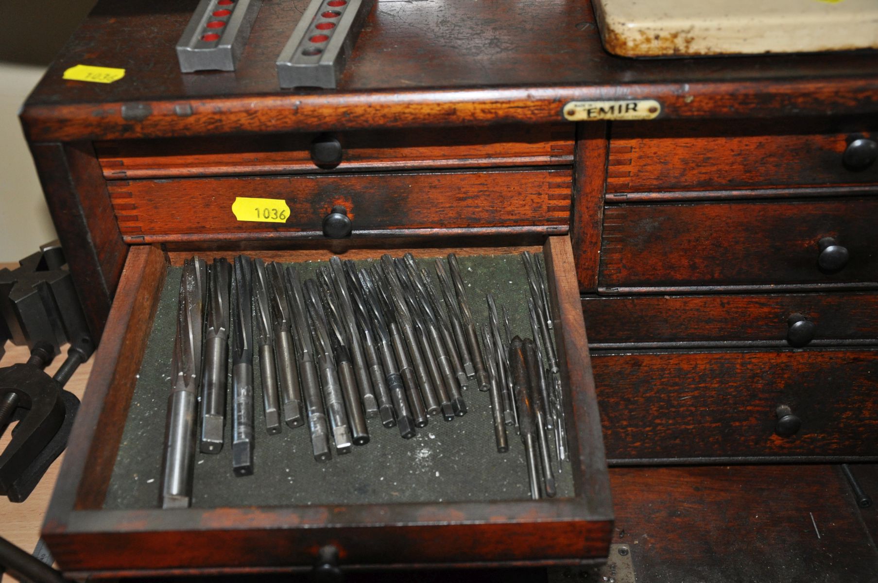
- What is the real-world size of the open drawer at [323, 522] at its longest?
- Roughly 248 mm
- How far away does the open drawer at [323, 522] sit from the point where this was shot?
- Roughly 578 mm
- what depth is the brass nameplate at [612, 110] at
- Roughly 639 mm
